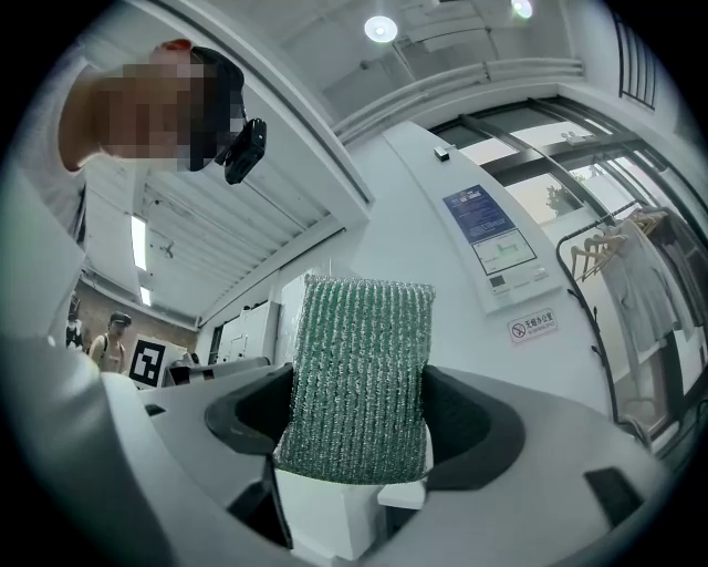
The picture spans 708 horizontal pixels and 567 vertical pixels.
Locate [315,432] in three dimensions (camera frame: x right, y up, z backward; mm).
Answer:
(-20, -75, -67)

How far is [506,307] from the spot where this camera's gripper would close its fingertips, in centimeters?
89.7

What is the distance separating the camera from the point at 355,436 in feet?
0.213

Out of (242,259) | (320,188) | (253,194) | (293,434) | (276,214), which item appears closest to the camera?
(293,434)

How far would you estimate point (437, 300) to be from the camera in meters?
0.876

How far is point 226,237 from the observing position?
1.730m

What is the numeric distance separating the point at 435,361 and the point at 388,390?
33.15 inches

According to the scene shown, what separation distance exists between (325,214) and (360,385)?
1.848 meters

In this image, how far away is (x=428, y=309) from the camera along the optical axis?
0.313ft

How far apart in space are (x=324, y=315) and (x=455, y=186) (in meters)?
1.490

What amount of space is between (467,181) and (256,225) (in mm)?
2107

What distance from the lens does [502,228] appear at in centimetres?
76.5

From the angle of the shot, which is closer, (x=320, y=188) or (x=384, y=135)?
(x=320, y=188)

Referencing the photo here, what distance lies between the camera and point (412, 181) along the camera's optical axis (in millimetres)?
1427

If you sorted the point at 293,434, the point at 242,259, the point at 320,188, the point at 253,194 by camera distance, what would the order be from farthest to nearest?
the point at 242,259, the point at 253,194, the point at 320,188, the point at 293,434

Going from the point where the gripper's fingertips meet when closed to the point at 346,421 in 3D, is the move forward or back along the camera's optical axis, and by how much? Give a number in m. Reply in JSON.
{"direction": "back", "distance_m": 0.039}

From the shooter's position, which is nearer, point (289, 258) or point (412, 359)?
point (412, 359)

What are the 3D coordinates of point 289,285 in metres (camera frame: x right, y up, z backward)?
(-0.399, -0.011, -0.976)

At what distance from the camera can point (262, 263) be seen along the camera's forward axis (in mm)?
2210

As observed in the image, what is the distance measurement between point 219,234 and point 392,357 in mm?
2388

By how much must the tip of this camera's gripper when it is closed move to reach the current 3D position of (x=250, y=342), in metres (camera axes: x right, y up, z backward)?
(-0.624, -0.306, -0.778)

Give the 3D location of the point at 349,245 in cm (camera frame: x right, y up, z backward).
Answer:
(-5.4, 34.8, -150.2)

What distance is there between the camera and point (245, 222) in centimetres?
161.8

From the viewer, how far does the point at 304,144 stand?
35.06 inches

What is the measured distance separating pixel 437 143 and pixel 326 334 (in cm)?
234.7

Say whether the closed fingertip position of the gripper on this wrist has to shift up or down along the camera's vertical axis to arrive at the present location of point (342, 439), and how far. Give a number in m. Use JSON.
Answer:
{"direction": "down", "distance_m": 0.024}

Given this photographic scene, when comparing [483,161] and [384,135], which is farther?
[384,135]
